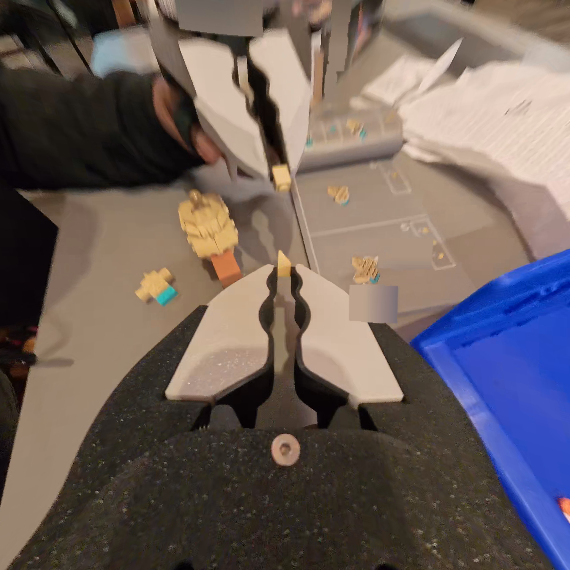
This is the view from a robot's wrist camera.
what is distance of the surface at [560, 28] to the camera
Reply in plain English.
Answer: The photo places the surface at [560, 28] at a depth of 225.7 cm.
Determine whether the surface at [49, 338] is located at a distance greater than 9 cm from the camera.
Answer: Yes
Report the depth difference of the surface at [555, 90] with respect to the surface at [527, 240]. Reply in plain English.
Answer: The additional distance from the camera to the surface at [555, 90], beyond the surface at [527, 240], is 3.5 cm.
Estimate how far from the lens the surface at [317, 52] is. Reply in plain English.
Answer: From the viewpoint of this photo, the surface at [317, 52] is 31.0 cm away.
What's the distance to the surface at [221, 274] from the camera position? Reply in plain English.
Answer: Relative to the camera, the surface at [221, 274] sits at a depth of 17.0 cm.
